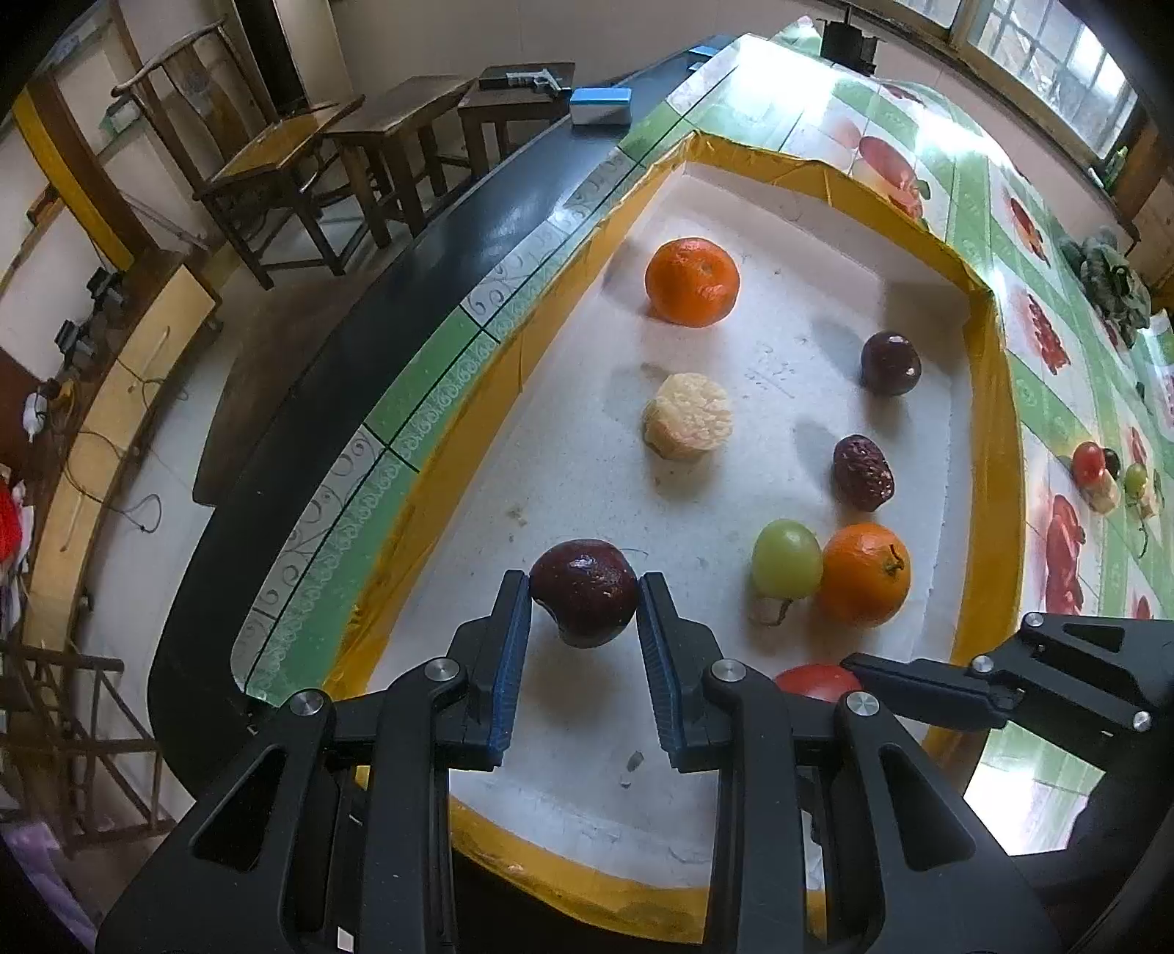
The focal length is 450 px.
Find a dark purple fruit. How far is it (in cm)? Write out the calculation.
Position in the image: (584, 602)
Opposite edges: (555, 545), (619, 634)
Span in the image = √((619 − 555)² + (634 − 545)²) = 110 px
Physical span ≈ 2.9 cm
Depth = focal length × physical span ÷ span in the image = 450 × 2.9 ÷ 110 = 11.9 cm
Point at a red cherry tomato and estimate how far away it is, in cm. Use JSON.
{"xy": [819, 679], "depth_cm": 10.4}
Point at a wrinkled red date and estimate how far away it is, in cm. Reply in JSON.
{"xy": [864, 472], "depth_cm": 14.4}
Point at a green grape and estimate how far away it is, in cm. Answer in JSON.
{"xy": [787, 560], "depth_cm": 13.0}
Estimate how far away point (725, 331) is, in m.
0.175
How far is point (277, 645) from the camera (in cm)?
11.2
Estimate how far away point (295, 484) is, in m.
0.156
